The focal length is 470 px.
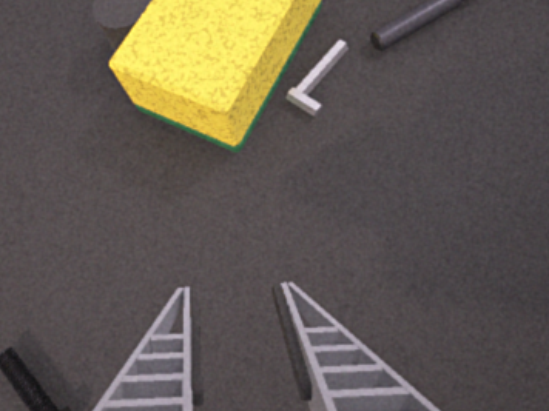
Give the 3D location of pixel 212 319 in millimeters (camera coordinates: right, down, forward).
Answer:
(-24, 42, 181)

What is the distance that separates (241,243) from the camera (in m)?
0.189

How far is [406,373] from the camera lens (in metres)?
0.174

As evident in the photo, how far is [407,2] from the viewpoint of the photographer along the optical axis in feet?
0.719

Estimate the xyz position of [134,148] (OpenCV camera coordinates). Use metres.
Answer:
(-0.063, -0.025, 0.205)

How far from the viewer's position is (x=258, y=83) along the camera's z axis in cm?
18.3

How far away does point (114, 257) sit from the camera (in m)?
0.190

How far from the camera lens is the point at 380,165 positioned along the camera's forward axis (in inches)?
7.72

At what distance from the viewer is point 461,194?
191 mm

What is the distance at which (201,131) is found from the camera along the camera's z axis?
196 millimetres
